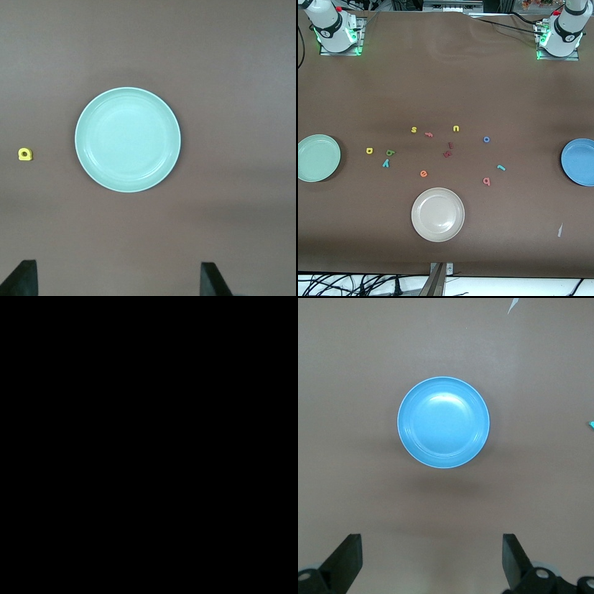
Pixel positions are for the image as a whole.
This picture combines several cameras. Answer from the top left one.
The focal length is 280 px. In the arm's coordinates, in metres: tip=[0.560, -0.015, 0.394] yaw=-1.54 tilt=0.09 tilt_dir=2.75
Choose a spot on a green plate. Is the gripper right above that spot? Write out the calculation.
Green plate: at (127, 139)
Spot straight below the gripper: (139, 158)
Error right in the image ≈ -0.024 m
Error up in the image ≈ 0.037 m
Image right, in the arm's axes = (cos(yaw), sin(yaw)) = (cos(-1.54), sin(-1.54)) = (0.031, -1.000)
Image up, in the arm's axes = (-sin(yaw), cos(yaw)) = (1.000, 0.031)
Move = error right × image right + error up × image up = -0.024 × (0.031, -1.000) + 0.037 × (1.000, 0.031) = (0.036, 0.025) m
Target = tip + move = (0.560, -0.015) + (0.036, 0.025) = (0.596, 0.010) m
Length of the move = √(0.036² + 0.025²) = 0.044 m
Lined up (within 0.02 m)? 0.044 ≥ 0.02, so no
